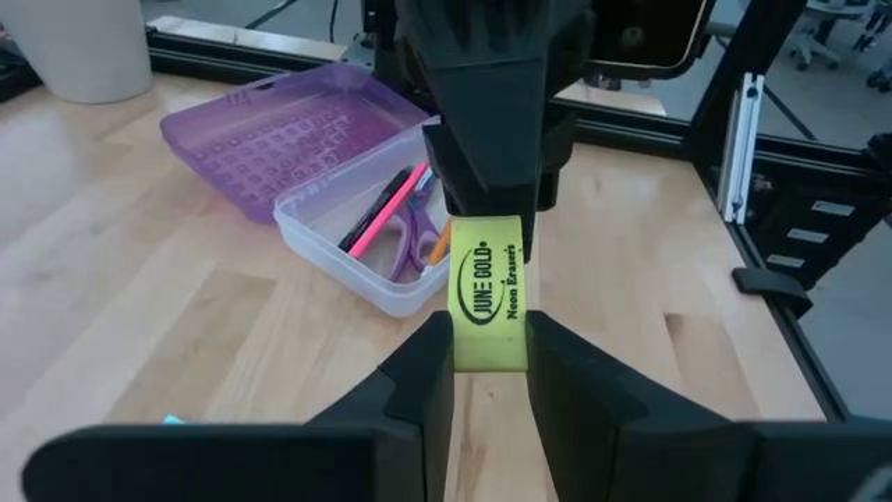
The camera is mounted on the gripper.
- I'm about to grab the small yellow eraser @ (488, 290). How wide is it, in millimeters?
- 19 mm
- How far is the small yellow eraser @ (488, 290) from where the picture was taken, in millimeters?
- 113 mm
